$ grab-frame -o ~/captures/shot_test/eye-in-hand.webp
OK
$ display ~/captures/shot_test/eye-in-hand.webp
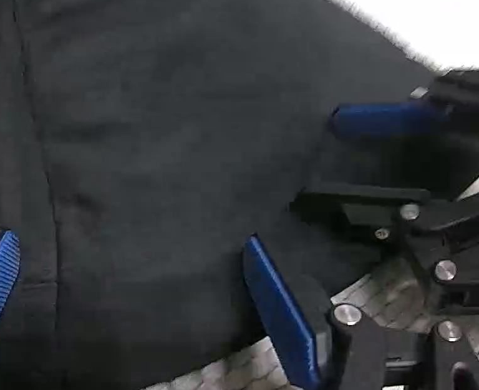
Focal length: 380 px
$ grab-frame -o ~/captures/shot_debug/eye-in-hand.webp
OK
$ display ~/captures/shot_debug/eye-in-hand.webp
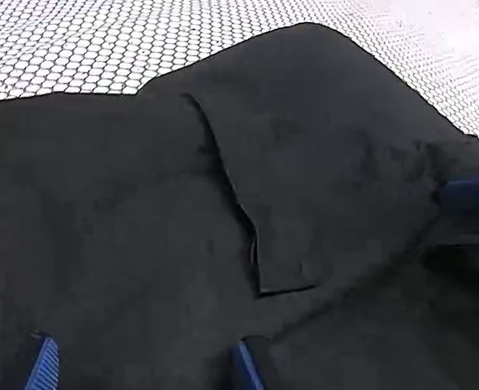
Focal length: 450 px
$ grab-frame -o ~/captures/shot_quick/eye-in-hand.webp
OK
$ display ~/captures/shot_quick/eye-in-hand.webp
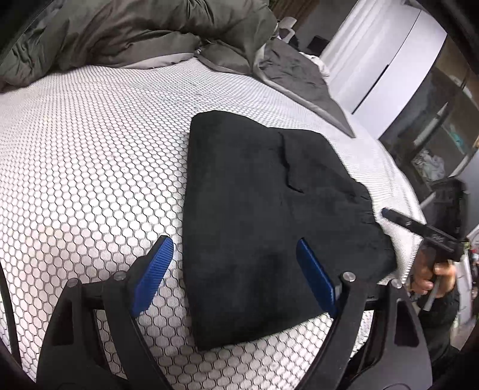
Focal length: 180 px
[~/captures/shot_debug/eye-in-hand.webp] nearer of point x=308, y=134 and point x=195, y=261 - point x=195, y=261
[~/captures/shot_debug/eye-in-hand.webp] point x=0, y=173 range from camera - 156mm
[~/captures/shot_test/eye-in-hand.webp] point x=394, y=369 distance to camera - 77mm
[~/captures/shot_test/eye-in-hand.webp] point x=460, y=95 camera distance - 152mm
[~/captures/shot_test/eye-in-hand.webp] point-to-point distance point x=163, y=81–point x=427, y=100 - 125mm
